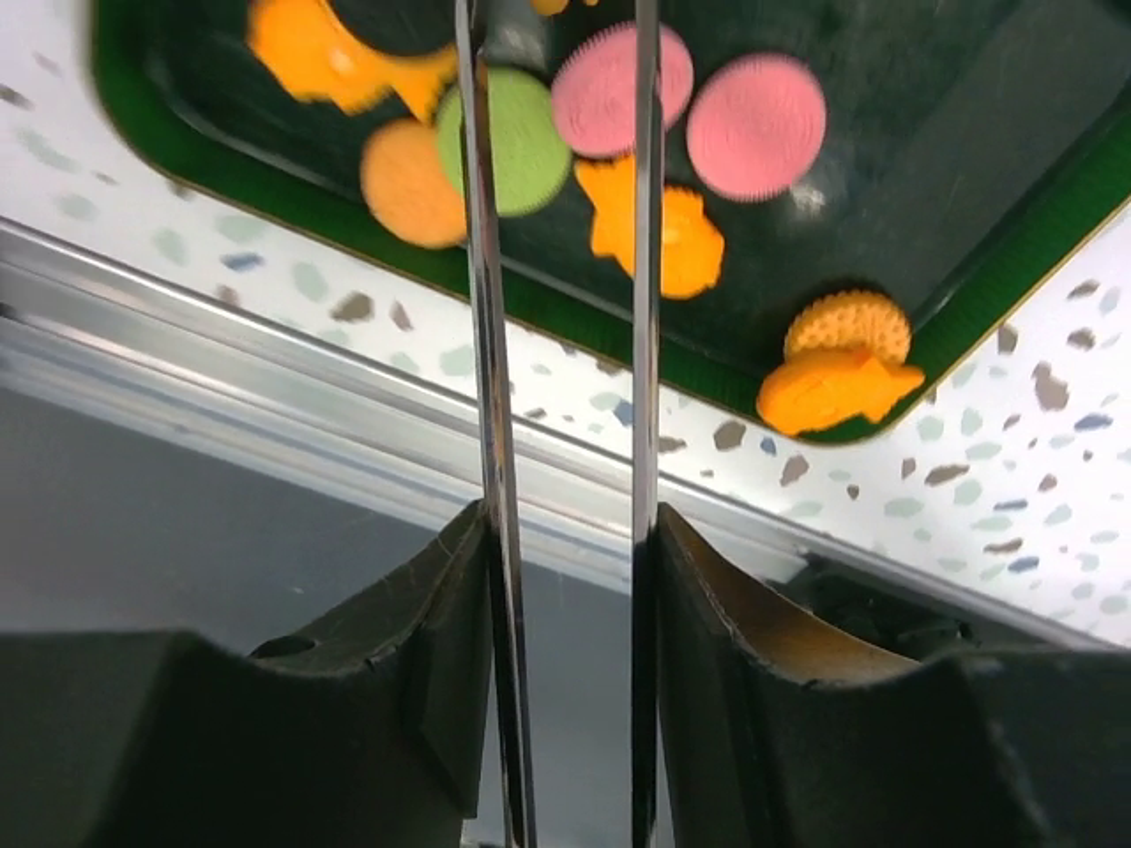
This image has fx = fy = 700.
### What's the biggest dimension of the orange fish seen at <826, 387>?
Roughly 6.6 centimeters.

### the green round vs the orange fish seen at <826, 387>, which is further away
Farther: the orange fish

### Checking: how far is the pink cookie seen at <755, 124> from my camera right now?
It's 22.3 centimeters away.

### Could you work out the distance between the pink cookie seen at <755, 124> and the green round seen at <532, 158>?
That's roughly 7.3 centimeters.

